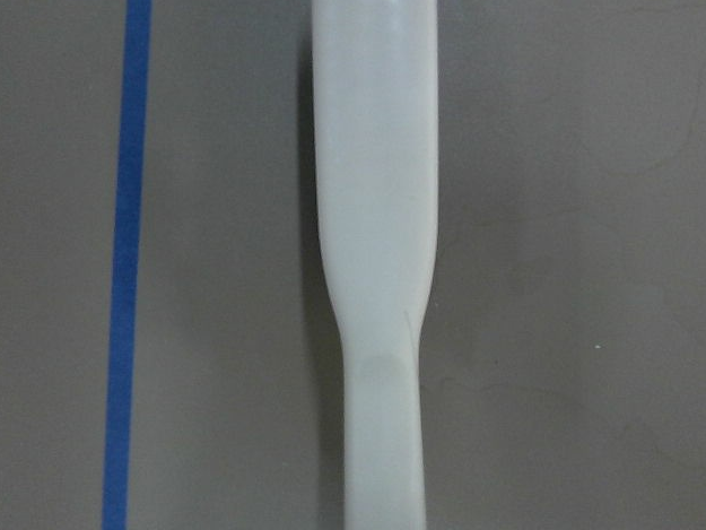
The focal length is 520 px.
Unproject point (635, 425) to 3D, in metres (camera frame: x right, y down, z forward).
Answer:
(0.122, 0.069, 0.225)

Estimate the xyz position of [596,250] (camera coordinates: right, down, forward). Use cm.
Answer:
(10.4, -0.6, 22.1)

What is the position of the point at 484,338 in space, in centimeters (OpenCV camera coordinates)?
(5.5, 3.1, 22.1)

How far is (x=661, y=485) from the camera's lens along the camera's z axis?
0.741ft

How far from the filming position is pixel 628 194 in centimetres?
22.1

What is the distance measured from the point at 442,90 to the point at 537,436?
0.498 ft

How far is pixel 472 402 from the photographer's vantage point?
8.72 inches

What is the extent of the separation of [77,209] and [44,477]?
0.11m

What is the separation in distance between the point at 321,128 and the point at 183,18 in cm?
8.0

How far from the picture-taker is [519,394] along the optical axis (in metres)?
0.22

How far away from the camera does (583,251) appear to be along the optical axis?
0.22m

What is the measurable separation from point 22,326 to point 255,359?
0.10 meters

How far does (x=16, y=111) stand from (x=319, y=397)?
169mm

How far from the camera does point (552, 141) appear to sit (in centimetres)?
21.9

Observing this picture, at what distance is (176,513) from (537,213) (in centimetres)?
19.7

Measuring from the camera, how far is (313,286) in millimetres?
218

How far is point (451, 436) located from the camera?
0.727 feet

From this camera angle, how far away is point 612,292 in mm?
222
